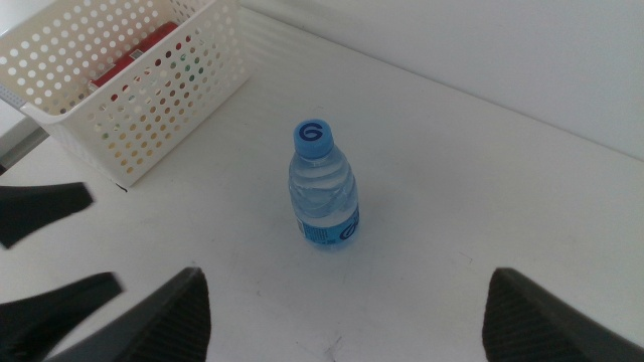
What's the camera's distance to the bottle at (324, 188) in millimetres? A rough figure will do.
386 millimetres
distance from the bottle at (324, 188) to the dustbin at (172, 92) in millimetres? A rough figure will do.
252 millimetres
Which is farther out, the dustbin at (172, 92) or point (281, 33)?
Point (281, 33)
